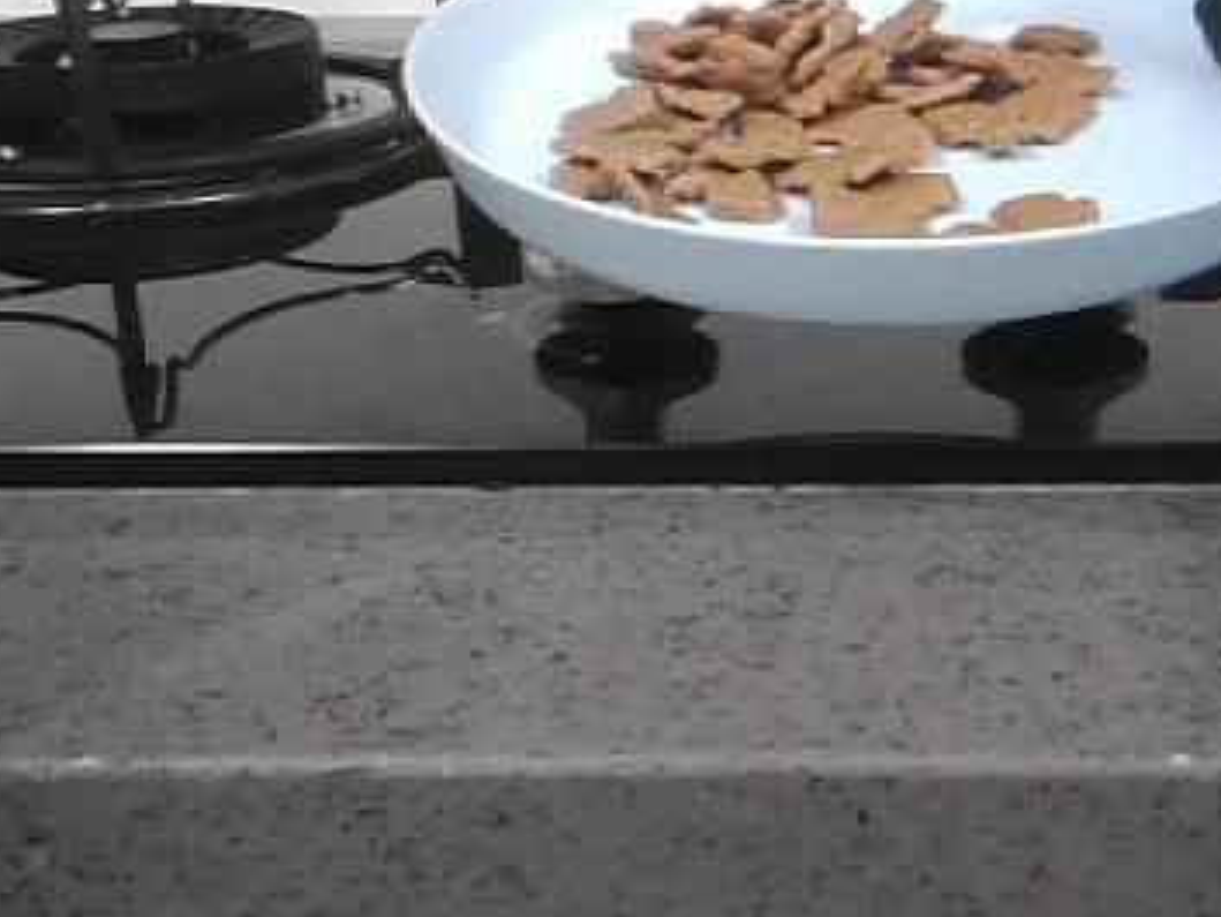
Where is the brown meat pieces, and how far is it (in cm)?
(828, 115), 32.8 cm
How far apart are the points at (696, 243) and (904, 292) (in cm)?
3.3
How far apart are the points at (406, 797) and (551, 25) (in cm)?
20.3
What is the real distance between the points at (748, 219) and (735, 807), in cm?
11.4
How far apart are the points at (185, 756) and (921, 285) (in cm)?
12.6
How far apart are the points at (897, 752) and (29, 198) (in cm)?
33.0
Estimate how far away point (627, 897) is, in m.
0.240
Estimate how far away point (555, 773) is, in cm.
23.3
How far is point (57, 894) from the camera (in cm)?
24.2
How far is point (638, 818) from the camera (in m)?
0.236
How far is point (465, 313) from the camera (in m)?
0.840
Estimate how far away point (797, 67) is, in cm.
33.4
